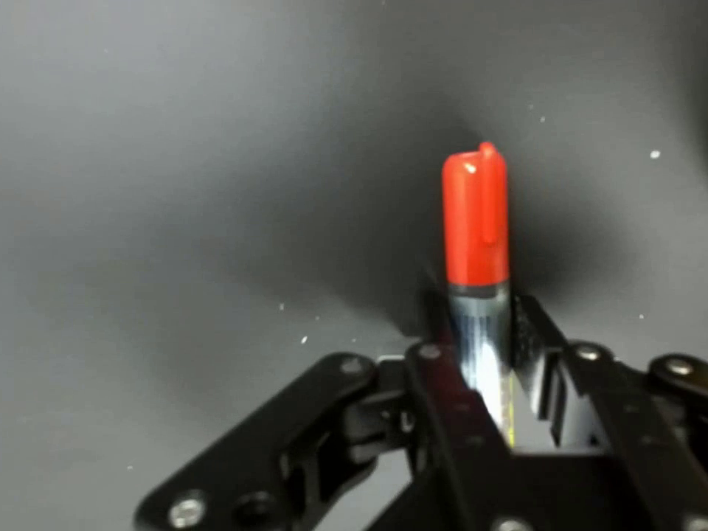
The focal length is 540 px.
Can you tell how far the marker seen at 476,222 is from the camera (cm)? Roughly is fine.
About 15 cm from the camera.
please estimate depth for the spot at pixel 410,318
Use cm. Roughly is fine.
That's 17 cm.
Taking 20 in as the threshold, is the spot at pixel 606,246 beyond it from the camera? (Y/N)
N
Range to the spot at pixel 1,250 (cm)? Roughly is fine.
Roughly 17 cm from the viewpoint.
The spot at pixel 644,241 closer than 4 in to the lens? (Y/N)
N
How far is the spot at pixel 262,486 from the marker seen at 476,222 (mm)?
I get 92 mm.
